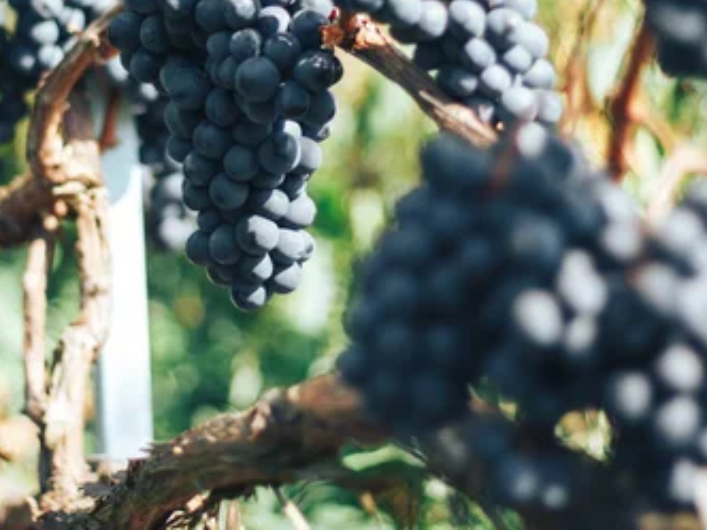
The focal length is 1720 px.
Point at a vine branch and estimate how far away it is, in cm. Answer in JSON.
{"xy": [627, 101], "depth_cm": 64.1}
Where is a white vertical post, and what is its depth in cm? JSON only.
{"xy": [126, 277], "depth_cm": 100.9}
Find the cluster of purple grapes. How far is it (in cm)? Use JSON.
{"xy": [235, 111], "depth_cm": 75.5}
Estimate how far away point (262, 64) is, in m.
0.72
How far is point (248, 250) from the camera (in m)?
0.77
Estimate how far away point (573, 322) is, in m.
0.56
